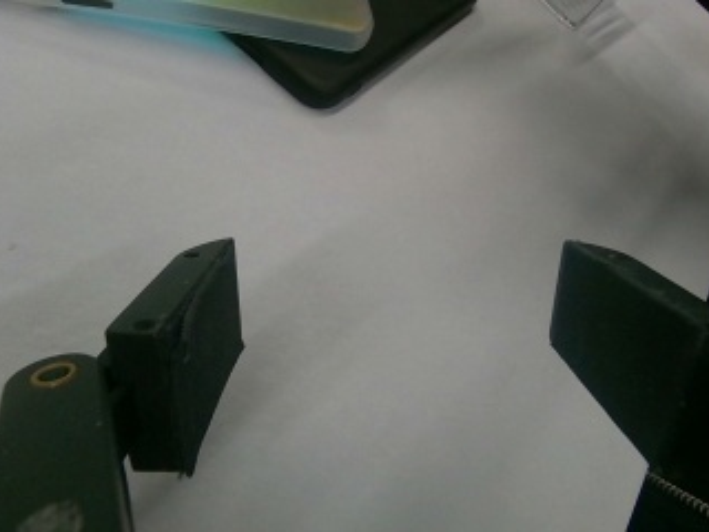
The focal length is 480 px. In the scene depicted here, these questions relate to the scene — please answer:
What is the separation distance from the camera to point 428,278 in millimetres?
176

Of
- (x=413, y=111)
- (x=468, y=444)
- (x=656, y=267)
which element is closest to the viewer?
(x=468, y=444)

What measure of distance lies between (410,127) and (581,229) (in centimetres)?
9.4

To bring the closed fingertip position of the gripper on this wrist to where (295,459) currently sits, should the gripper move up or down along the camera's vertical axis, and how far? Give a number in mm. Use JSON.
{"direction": "down", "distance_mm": 50}

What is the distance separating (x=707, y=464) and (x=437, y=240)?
4.75 inches

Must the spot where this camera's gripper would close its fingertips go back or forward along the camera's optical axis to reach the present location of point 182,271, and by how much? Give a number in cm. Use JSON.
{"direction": "back", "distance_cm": 3.0}

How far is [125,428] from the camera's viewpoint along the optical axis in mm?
66

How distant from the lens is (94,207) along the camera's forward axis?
5.42 inches

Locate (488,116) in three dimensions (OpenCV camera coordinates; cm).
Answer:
(6.6, -7.4, 23.8)

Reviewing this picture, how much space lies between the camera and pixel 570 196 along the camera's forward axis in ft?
0.772

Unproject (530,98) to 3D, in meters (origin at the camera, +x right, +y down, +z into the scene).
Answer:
(0.095, -0.091, 0.261)

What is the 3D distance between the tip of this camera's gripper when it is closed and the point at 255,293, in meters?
0.052

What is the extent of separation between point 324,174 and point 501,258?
79 mm

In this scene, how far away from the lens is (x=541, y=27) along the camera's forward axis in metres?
0.304

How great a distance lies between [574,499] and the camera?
159 mm

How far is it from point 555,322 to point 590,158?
7.10 inches

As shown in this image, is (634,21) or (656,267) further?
(634,21)

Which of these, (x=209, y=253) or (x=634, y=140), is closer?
(x=209, y=253)

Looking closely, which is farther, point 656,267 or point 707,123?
point 707,123

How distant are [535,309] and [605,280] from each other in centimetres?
10.5

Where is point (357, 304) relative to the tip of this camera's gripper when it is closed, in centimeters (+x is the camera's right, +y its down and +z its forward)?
(-0.7, 1.1, 4.7)

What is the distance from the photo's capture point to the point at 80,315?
123 mm

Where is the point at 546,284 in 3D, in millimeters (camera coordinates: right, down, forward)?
(79, 8, 200)

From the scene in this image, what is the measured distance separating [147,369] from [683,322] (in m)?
0.078

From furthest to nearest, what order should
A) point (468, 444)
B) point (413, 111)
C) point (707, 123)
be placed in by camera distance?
point (707, 123) → point (413, 111) → point (468, 444)

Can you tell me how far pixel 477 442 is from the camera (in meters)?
0.154

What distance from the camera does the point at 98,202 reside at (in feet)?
0.455
